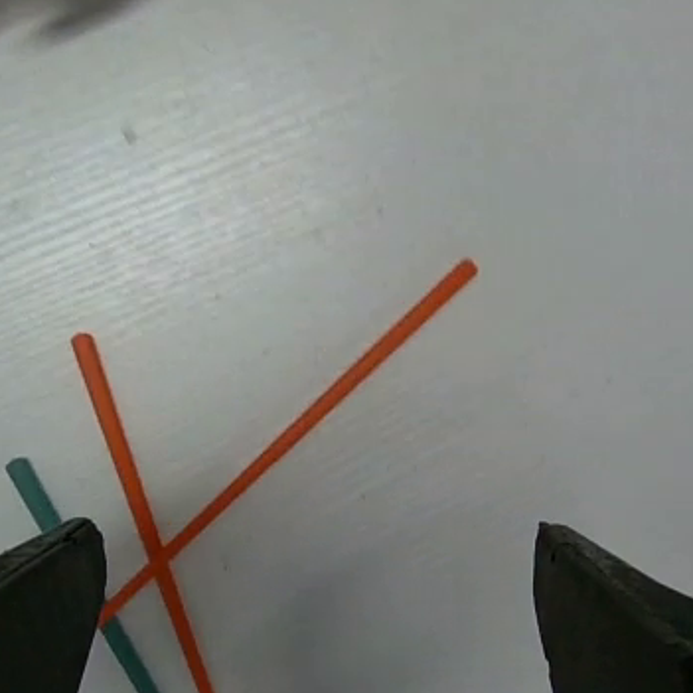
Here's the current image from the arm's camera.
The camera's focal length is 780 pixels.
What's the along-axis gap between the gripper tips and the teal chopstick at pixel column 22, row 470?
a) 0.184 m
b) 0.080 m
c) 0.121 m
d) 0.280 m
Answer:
b) 0.080 m
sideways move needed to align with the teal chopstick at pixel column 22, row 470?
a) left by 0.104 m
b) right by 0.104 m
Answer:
a) left by 0.104 m
